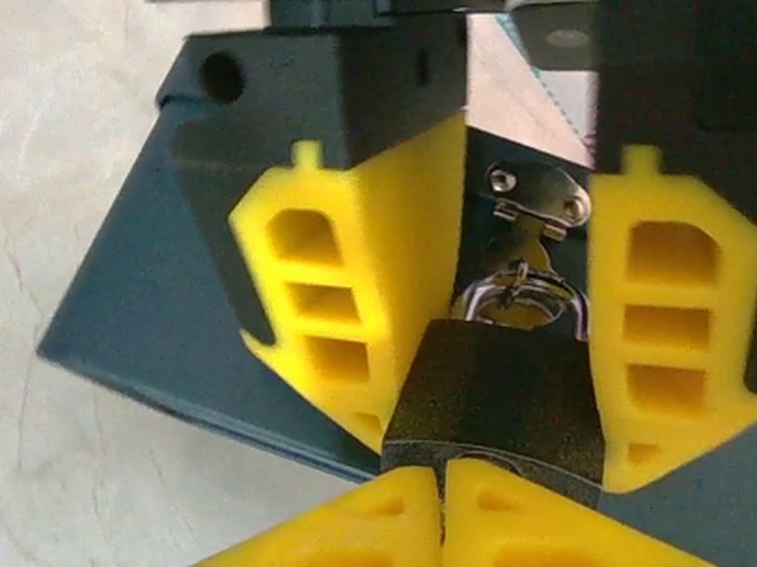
(1) Give me the fingertip distance to the dark blue painted box at pixel (144, 304). Answer in millimeters.
Solution: 79 mm.
(2) How much approach distance remains between the fingertips and the small black padlock at pixel (496, 398)? Answer in millimeters.
Solution: 15 mm.
(3) hand lined up w/ the small black padlock at pixel (496, 398) to within 20 mm?
Solution: Yes.
